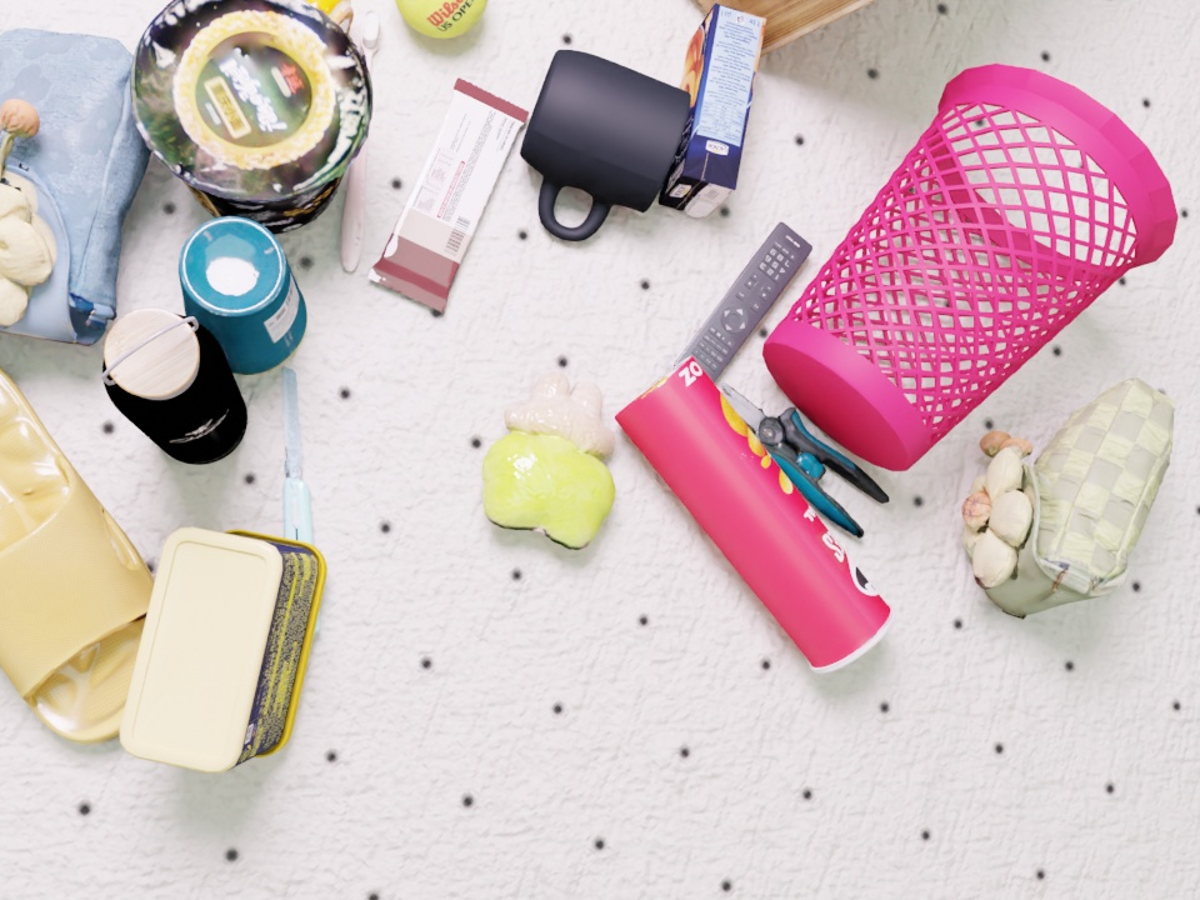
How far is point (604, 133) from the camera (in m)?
0.738
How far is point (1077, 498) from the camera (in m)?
0.749
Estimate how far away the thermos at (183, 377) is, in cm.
62.9
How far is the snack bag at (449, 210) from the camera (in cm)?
78.5
